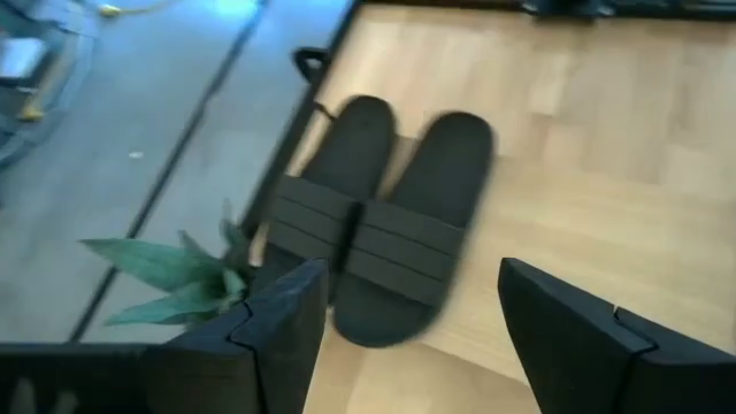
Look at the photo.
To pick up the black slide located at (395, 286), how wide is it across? 86 mm
